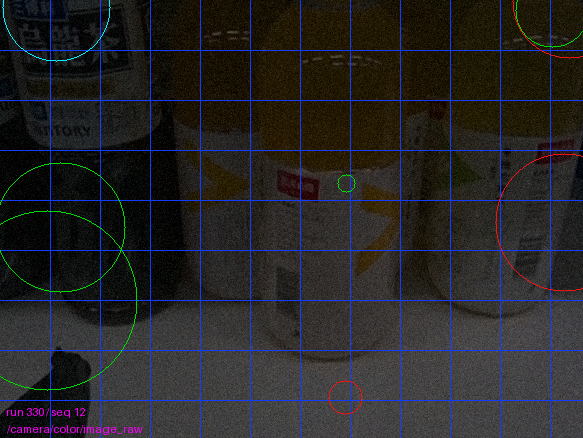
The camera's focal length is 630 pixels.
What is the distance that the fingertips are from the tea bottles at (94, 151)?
20.8 cm
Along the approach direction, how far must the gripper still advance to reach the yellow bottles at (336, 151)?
15.4 cm
